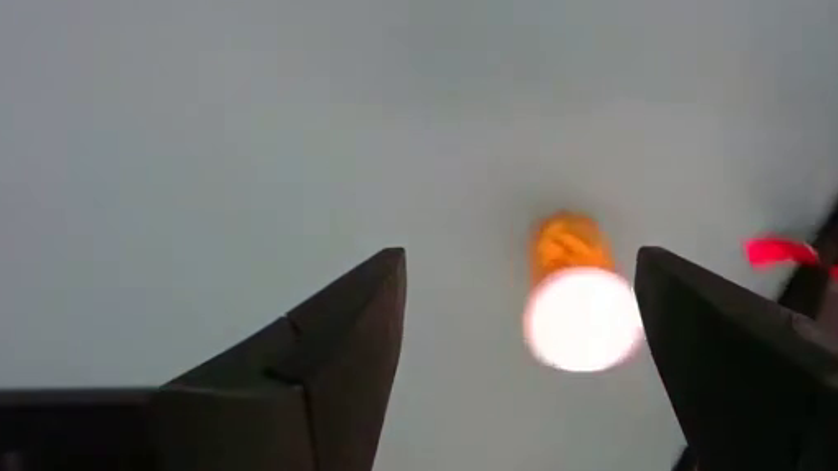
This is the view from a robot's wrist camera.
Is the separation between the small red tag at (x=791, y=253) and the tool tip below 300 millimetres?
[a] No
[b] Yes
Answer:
[b] Yes
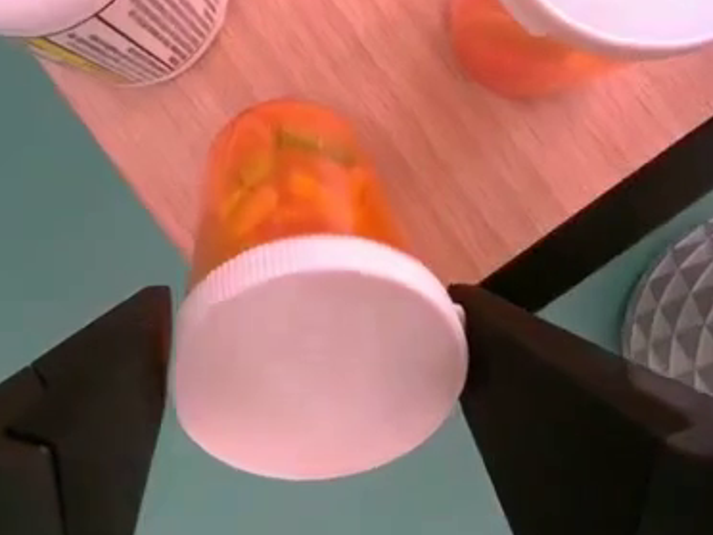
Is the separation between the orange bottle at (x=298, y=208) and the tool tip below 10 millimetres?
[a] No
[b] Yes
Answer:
[a] No
